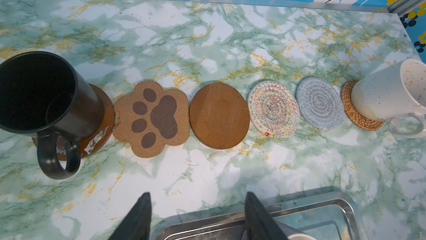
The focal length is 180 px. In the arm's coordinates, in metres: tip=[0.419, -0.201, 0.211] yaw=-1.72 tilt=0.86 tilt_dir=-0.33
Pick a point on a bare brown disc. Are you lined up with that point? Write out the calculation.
Bare brown disc: pixel (220, 116)
Going straight down, the gripper lands at: (167, 184)
Gap right in the image: about 0.084 m
Gap up in the image: about 0.103 m
Image right, in the arm's axes = (cos(yaw), sin(yaw)) = (cos(-1.72), sin(-1.72)) = (-0.149, -0.989)
Image up, in the arm's axes = (-sin(yaw), cos(yaw)) = (0.989, -0.149)
Move = gap right * image right + gap up * image up = 0.084 * (-0.149, -0.989) + 0.103 * (0.989, -0.149) = (0.089, -0.098) m
New position = tip + move = (0.419, -0.201) + (0.089, -0.098) = (0.508, -0.299) m
Distance to move = sqrt(0.089^2 + (-0.098)^2) = 0.132 m
Lined up (within 0.02 m)? 0.132 >= 0.02, so no
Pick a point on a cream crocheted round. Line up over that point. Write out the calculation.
Cream crocheted round: pixel (273, 109)
Going straight down, the gripper lands at: (167, 184)
Gap right in the image: about 0.191 m
Gap up in the image: about 0.122 m
Image right, in the arm's axes = (cos(yaw), sin(yaw)) = (cos(-1.72), sin(-1.72)) = (-0.149, -0.989)
Image up, in the arm's axes = (-sin(yaw), cos(yaw)) = (0.989, -0.149)
Move = gap right * image right + gap up * image up = 0.191 * (-0.149, -0.989) + 0.122 * (0.989, -0.149) = (0.092, -0.207) m
New position = tip + move = (0.419, -0.201) + (0.092, -0.207) = (0.511, -0.408) m
Distance to move = sqrt(0.092^2 + (-0.207)^2) = 0.227 m
Lined up before moving (within 0.02 m)? 0.227 >= 0.02, so no
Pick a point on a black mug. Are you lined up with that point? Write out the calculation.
Black mug: pixel (41, 93)
Going straight down, the gripper lands at: (167, 184)
Gap right in the image: about -0.175 m
Gap up in the image: about 0.105 m
Image right, in the arm's axes = (cos(yaw), sin(yaw)) = (cos(-1.72), sin(-1.72)) = (-0.149, -0.989)
Image up, in the arm's axes = (-sin(yaw), cos(yaw)) = (0.989, -0.149)
Move = gap right * image right + gap up * image up = -0.175 * (-0.149, -0.989) + 0.105 * (0.989, -0.149) = (0.130, 0.157) m
New position = tip + move = (0.419, -0.201) + (0.130, 0.157) = (0.549, -0.044) m
Distance to move = sqrt(0.130^2 + 0.157^2) = 0.204 m
Lined up (within 0.02 m)? 0.204 >= 0.02, so no
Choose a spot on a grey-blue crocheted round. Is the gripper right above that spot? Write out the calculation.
Grey-blue crocheted round: pixel (320, 103)
Going straight down, the gripper lands at: (167, 184)
Gap right in the image: about 0.299 m
Gap up in the image: about 0.140 m
Image right, in the arm's axes = (cos(yaw), sin(yaw)) = (cos(-1.72), sin(-1.72)) = (-0.149, -0.989)
Image up, in the arm's axes = (-sin(yaw), cos(yaw)) = (0.989, -0.149)
Move = gap right * image right + gap up * image up = 0.299 * (-0.149, -0.989) + 0.140 * (0.989, -0.149) = (0.094, -0.317) m
New position = tip + move = (0.419, -0.201) + (0.094, -0.317) = (0.513, -0.518) m
Distance to move = sqrt(0.094^2 + (-0.317)^2) = 0.331 m
Lined up (within 0.02 m)? 0.331 >= 0.02, so no
